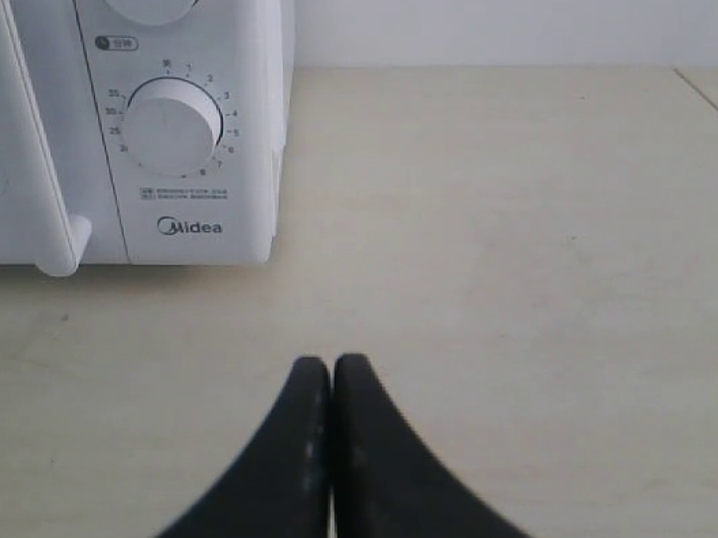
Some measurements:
the spot at (264, 497) distance from lens (inches): 3.0
measured depth of the spot at (514, 146) (inches): 20.9
viewer distance to the spot at (647, 484) (inches): 11.8
lens-to-spot at (276, 105) distance (inches): 14.9
excess range of the spot at (318, 237) relative to the spot at (250, 170) (inches): 3.6
the spot at (389, 209) z distance from camera (inches): 18.0
